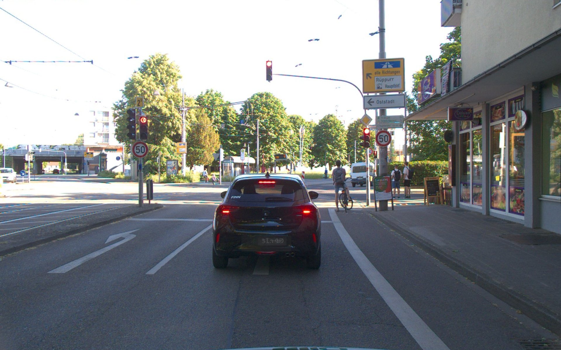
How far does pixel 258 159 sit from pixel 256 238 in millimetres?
69554

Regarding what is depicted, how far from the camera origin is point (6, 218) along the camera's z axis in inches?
571

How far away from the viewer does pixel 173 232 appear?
11432 millimetres

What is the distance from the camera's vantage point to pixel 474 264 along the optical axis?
7.18m

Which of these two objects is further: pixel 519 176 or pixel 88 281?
pixel 519 176

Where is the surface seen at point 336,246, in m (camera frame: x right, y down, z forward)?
(1.04, 1.44, 9.56)

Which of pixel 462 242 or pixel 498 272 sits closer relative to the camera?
pixel 498 272

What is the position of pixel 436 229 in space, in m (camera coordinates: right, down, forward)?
(3.54, 1.27, 10.99)

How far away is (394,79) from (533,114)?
7.25 metres

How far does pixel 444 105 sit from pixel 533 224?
503 cm

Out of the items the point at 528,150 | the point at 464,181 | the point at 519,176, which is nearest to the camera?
the point at 528,150

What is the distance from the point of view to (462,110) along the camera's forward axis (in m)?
13.8

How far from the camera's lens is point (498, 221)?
1204 centimetres

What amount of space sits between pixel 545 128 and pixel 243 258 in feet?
24.4

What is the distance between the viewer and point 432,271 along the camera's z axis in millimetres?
7309

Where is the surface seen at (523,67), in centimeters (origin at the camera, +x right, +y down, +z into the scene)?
(459, -192, 909)

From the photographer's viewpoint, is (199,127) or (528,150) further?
(199,127)

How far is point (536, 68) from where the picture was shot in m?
9.26

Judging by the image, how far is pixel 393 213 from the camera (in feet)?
50.4

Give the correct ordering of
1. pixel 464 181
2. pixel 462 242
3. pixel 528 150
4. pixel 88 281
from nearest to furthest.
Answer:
pixel 88 281 → pixel 462 242 → pixel 528 150 → pixel 464 181

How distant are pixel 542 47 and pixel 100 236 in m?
9.39

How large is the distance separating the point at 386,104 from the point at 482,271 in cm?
1141

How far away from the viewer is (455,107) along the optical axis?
13.9 meters
